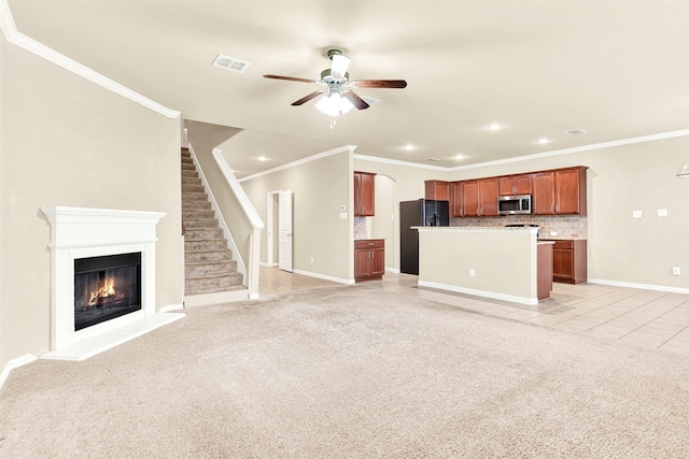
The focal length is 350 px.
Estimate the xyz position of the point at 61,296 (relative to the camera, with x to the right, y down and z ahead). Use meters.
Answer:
(-2.51, 0.59, 3.14)

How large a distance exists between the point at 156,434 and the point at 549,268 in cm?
539

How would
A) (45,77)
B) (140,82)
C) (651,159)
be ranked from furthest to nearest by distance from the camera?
(651,159), (140,82), (45,77)

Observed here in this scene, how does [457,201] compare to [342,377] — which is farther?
[457,201]

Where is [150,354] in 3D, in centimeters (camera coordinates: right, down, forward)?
(-170, 109, 310)

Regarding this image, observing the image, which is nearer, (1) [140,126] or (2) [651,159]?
(1) [140,126]

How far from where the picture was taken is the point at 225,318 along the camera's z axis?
14.0 feet

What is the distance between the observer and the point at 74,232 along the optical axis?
325 centimetres

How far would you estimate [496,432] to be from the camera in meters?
1.91

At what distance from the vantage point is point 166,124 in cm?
455

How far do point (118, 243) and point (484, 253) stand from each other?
16.2 feet

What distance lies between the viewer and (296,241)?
27.7 ft

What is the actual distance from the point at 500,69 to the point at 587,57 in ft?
2.38

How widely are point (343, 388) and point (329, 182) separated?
5.28 m

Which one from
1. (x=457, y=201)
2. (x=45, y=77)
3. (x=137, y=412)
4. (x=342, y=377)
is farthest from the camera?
(x=457, y=201)

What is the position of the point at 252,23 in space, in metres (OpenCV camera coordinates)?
(-0.69, -1.55, 2.67)

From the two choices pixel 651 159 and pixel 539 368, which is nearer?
pixel 539 368

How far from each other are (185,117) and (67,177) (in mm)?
1981

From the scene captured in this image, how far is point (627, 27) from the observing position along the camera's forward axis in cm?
272

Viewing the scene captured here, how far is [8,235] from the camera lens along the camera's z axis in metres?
2.74

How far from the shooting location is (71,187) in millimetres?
3350

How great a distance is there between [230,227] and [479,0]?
494cm

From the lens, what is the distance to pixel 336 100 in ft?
11.0
